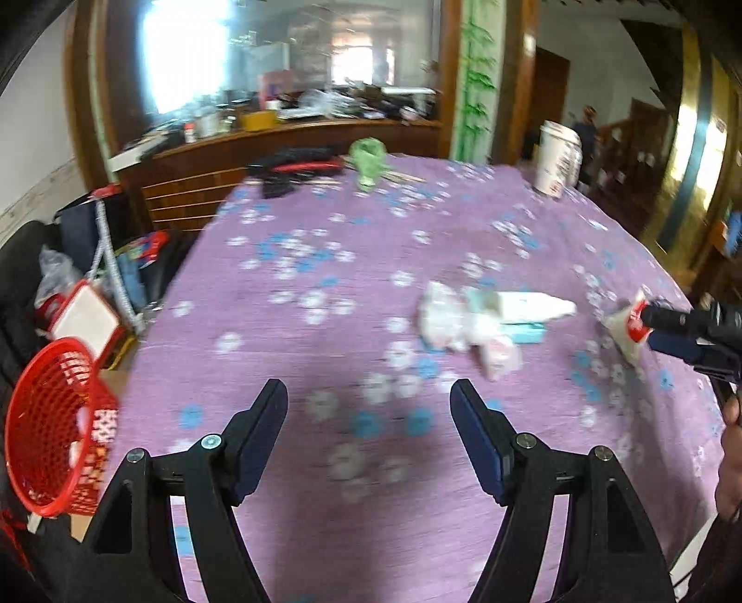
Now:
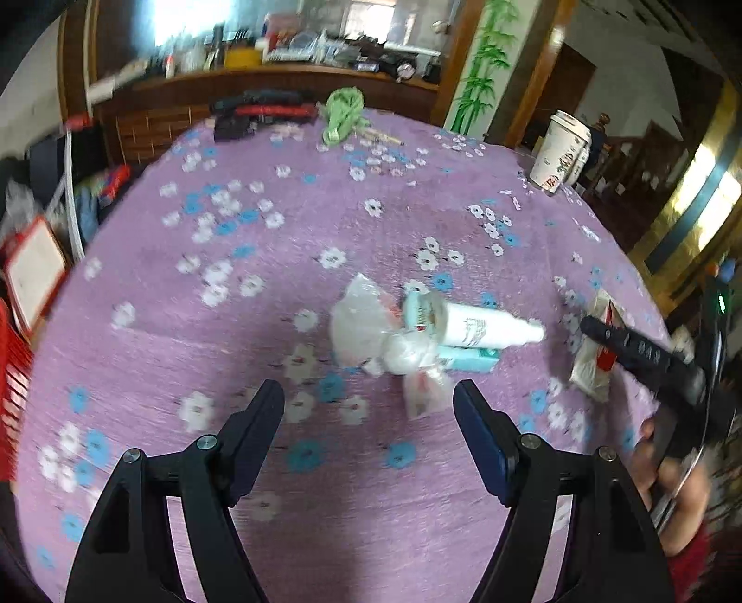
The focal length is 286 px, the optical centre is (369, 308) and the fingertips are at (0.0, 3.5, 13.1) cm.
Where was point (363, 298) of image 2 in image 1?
[441, 295]
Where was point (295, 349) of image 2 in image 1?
[393, 345]
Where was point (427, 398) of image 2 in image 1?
[502, 359]
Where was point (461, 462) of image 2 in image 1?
[536, 409]
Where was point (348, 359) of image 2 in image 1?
[441, 340]
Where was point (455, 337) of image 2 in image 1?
[510, 316]
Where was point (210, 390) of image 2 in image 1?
[330, 386]
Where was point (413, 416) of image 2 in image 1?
[494, 378]
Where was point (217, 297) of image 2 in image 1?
[318, 317]
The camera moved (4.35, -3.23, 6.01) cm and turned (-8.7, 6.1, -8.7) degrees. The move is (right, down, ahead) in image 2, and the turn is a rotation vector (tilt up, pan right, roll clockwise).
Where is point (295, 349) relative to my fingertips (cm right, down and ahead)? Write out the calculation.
Match in image 1: (393, 345)
Lens distortion: small
With the camera's turn undone = (393, 345) rotated by (8.7, -6.1, 8.7) degrees = (360, 302)
Shift in x = 360 - 295 = 65 px
Pixels from centre = 360 - 369 = -9 px
Depth = (focal length · move right - pixels from centre · move ahead) / shift = (286 · 4.35 - (-9) · 6.01) / 65 = (1244.1 - (-54.09)) / 65 = 1298.19 / 65 = 20.0 cm
Right of the camera ≈ -5.4 cm
Down from the camera ≈ 2.9 cm
Offset = (right, down, depth) - fingertips = (-5.4, 2.9, 20.0) - (0.0, 3.5, 13.1) = (-5.4, -0.6, 6.9) cm
Between the fingers? no
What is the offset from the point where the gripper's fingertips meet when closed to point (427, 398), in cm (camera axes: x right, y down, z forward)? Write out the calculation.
Match in image 1: (502, 359)
Lens distortion: small
With the camera's turn undone = (502, 359) rotated by (8.7, -6.1, 8.7) degrees = (459, 330)
Shift in y = 330 - 398 = -68 px
Pixels from centre = 330 - 308 = 22 px
Depth = (focal length · move down - pixels from centre · move ahead) / shift = (286 · (-3.23) - 22 · 6.01) / (-68) = (-923.78 - 132.22) / (-68) = -1056 / (-68) = 15.5 cm
Right of the camera ≈ 3.3 cm
Down from the camera ≈ 5.2 cm
Offset = (right, down, depth) - fingertips = (3.3, 5.2, 15.5) - (0.0, 3.5, 13.1) = (3.3, 1.7, 2.4) cm
Between the fingers? no
